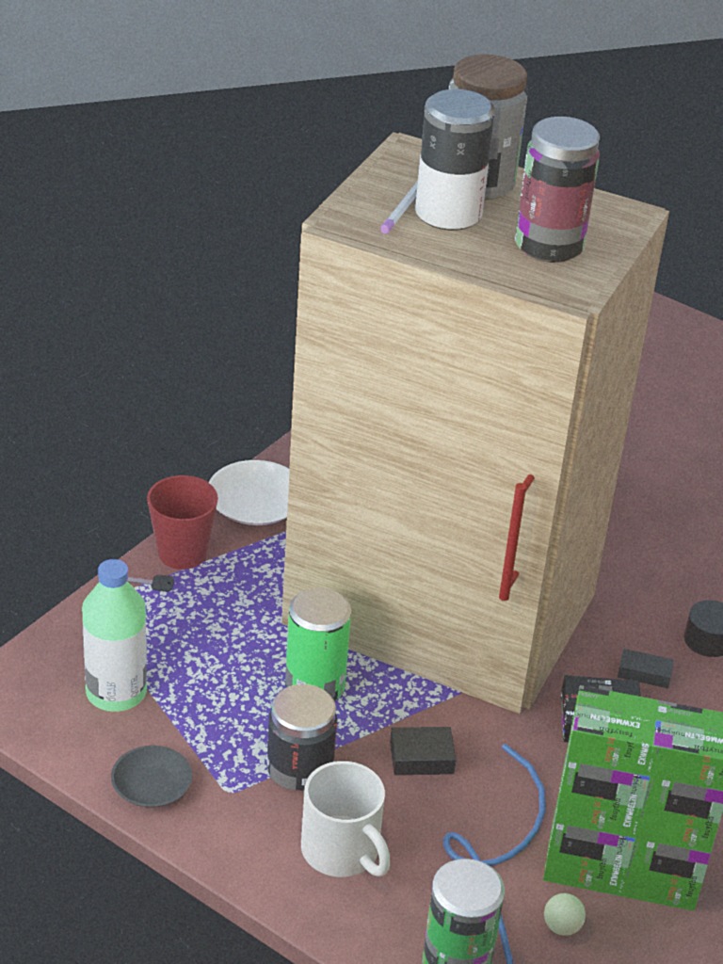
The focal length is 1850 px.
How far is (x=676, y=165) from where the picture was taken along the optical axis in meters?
4.427

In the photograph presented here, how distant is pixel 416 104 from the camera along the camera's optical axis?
457.8cm

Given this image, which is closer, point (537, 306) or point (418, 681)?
point (537, 306)

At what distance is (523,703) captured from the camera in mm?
2031

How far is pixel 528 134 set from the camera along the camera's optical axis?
449.9cm

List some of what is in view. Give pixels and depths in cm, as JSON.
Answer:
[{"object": "pencil", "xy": [399, 210], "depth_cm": 181.1}]

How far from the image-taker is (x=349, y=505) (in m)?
1.962

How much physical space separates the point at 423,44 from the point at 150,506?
111.41 inches

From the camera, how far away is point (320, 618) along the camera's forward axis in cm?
195.1

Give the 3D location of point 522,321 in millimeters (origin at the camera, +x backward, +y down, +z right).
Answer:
(-1731, -150, 151)

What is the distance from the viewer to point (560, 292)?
1.733m

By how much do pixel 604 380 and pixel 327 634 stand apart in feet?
1.304

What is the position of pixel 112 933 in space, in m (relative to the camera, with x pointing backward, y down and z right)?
(-2.608, 0.636, -0.351)

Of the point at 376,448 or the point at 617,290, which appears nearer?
the point at 617,290

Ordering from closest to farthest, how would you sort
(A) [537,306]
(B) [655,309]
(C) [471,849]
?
(A) [537,306]
(C) [471,849]
(B) [655,309]

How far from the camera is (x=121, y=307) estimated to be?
3.813m

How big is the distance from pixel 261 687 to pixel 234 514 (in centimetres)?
29.0

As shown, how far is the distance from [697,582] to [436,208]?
0.666m
